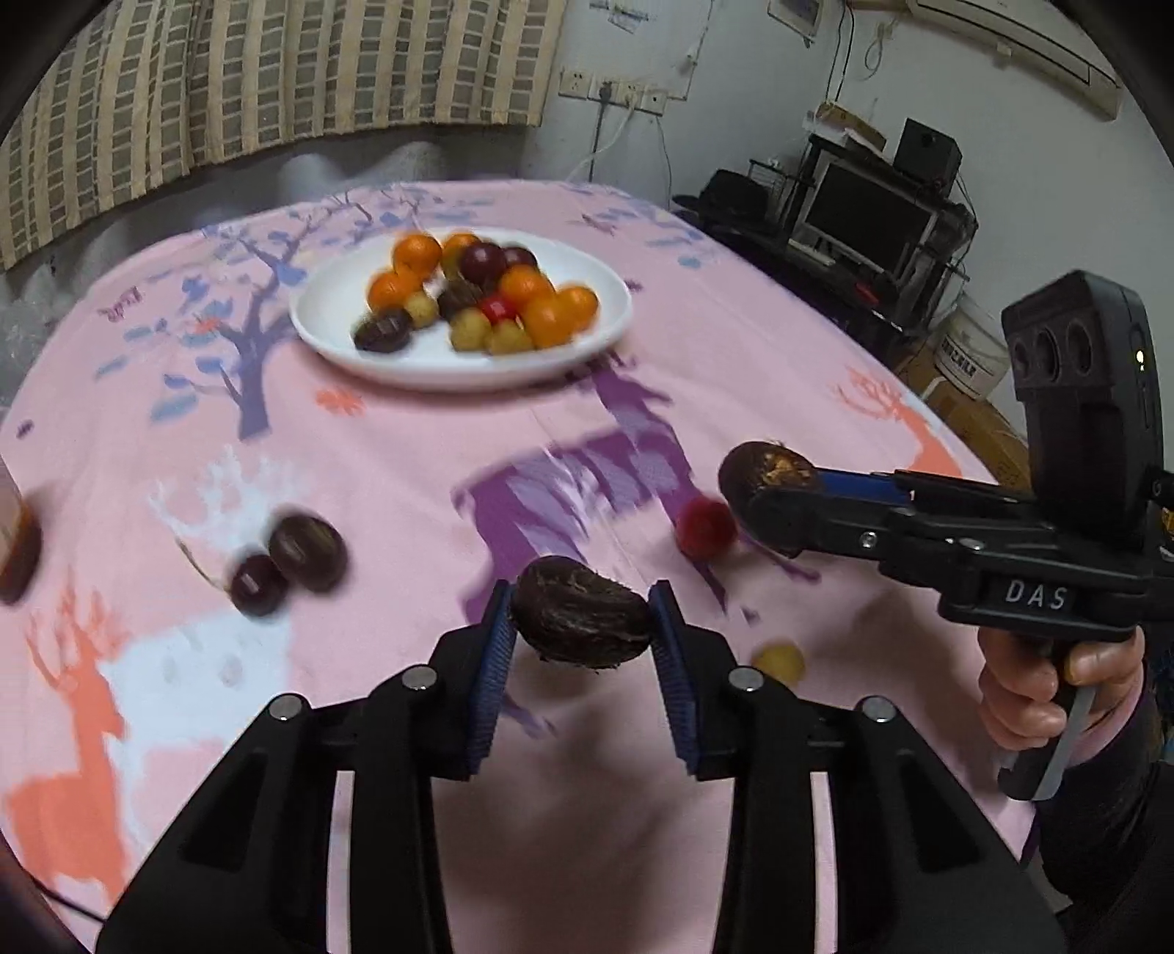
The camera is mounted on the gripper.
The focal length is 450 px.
What's the minimum gripper opening that fits around the oblong dark fruit at pixel x=569, y=610? Report lengths in centimeters.
approximately 2.4 cm
Given the oblong dark fruit at pixel x=569, y=610 and the small red fruit at pixel x=706, y=531, return the one closer to the camera.
the oblong dark fruit
The dark cherry at pixel x=258, y=588 is how far from the camera? Report lengths in centimeters.
approximately 14.4 cm
Could you estimate how far the white plate at pixel x=328, y=306 is from the camera? Report lengths in centimeters.
approximately 28.6 cm
